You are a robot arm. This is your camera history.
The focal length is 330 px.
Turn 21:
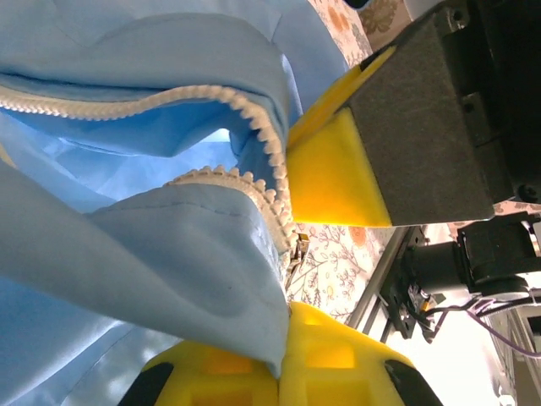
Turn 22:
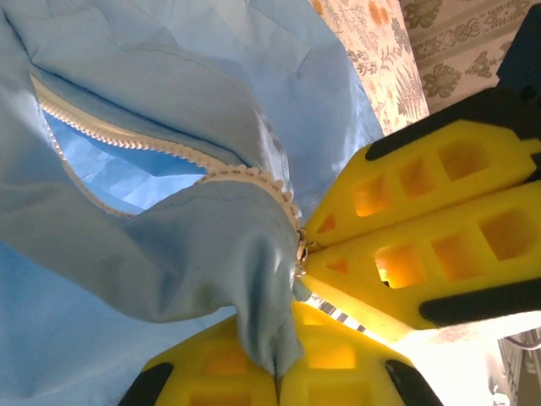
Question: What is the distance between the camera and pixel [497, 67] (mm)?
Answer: Close to 587 mm.

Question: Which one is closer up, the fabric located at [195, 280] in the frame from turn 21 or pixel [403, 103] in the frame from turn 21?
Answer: Looks like the fabric located at [195, 280] in the frame from turn 21.

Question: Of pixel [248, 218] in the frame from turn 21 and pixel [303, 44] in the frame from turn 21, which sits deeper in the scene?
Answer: It would be pixel [303, 44] in the frame from turn 21.

